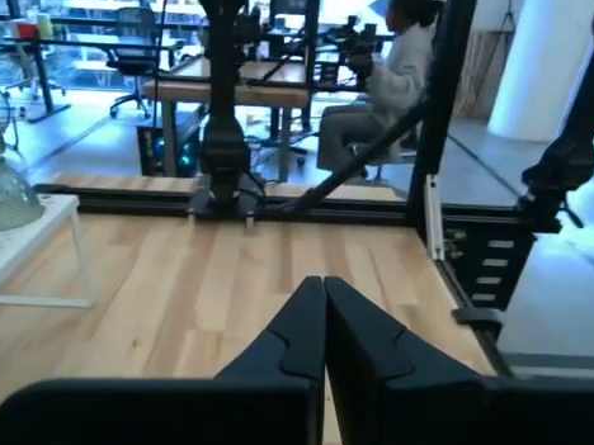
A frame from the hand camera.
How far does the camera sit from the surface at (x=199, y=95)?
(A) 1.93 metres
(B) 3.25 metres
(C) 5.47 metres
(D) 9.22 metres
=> A
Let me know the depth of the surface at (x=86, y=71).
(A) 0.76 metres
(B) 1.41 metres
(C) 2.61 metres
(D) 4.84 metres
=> D
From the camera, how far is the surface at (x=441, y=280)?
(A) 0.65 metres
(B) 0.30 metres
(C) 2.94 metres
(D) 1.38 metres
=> A
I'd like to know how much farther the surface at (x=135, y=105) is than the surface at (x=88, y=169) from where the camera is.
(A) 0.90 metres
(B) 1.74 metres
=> B
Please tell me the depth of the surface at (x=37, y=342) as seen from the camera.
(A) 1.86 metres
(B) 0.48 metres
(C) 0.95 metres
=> B
